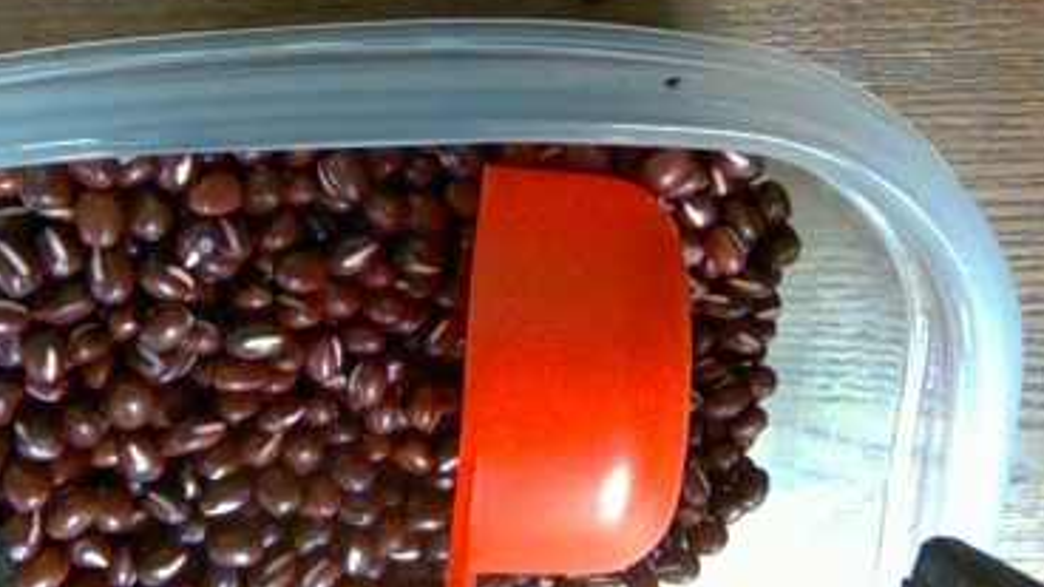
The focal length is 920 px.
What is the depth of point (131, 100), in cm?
9.6
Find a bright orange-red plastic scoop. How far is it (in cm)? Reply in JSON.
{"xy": [560, 384], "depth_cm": 11.4}
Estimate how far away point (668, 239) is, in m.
0.12
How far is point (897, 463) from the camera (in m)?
0.20
